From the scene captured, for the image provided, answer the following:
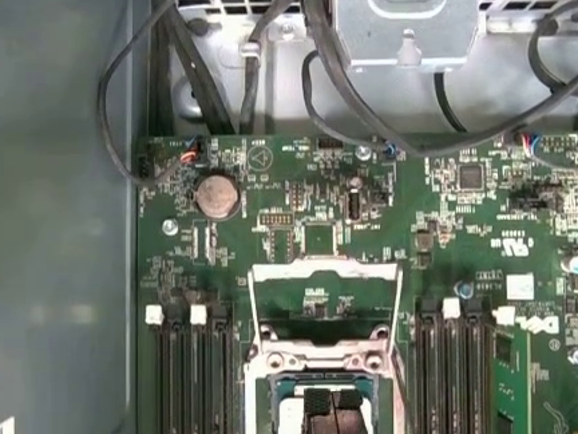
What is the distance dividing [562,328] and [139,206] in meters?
0.212

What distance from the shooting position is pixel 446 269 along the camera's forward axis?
0.834ft

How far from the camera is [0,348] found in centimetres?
15.3

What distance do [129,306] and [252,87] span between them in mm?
124

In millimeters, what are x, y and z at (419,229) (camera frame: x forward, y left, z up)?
(254, -63, -6)

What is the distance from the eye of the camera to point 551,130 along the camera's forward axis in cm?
25.6

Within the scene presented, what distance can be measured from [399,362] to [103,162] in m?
0.162

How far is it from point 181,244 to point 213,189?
0.104 feet

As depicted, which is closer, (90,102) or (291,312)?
(90,102)

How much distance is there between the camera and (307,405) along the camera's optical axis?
144mm

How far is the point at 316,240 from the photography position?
0.844 ft

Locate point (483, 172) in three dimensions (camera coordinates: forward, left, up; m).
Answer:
(0.254, -0.094, 0.022)

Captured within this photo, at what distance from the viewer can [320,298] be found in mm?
257

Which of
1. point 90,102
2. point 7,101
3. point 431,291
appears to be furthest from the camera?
point 431,291

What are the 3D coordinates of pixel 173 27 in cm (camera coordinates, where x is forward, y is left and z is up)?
(26.5, 5.8, 9.5)

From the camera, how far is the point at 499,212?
253 millimetres

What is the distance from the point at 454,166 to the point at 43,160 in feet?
0.589

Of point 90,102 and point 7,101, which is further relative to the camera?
point 90,102

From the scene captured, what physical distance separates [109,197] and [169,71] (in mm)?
83

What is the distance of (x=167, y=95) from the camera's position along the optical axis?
27.8 cm

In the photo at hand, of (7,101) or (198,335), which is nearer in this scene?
(7,101)

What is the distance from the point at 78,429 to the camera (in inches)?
7.99

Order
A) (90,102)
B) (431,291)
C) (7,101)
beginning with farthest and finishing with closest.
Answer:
(431,291) > (90,102) > (7,101)
